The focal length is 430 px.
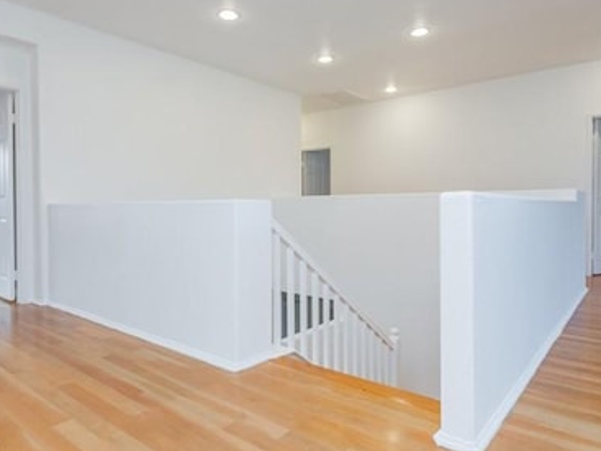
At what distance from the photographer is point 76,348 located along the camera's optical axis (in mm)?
2872

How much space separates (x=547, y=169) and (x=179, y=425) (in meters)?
5.64

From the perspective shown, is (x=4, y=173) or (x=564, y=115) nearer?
(x=4, y=173)

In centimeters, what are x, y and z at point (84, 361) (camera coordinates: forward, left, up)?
(263, 132, -82)

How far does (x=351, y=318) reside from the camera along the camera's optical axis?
140 inches

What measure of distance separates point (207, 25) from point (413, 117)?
12.6 feet

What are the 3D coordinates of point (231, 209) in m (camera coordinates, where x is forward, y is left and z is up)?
(2.48, 0.40, 0.10)

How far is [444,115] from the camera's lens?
6540mm

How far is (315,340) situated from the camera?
9.98 feet

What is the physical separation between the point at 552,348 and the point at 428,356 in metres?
1.64

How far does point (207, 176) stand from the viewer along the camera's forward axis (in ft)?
18.1

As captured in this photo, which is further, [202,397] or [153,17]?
[153,17]

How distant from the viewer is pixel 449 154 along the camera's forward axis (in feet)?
21.4

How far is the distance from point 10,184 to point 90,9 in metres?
1.87

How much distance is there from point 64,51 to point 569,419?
475cm

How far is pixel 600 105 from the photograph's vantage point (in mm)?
5271

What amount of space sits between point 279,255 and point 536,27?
3.56 meters

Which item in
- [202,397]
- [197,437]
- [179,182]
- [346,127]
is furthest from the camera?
[346,127]

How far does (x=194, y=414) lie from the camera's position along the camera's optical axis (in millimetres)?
1987

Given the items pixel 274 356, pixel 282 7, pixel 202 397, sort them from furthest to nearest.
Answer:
1. pixel 282 7
2. pixel 274 356
3. pixel 202 397

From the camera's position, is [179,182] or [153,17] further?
[179,182]

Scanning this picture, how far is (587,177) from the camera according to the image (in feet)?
17.9

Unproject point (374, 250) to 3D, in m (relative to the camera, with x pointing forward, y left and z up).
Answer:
(4.67, -0.79, -0.26)
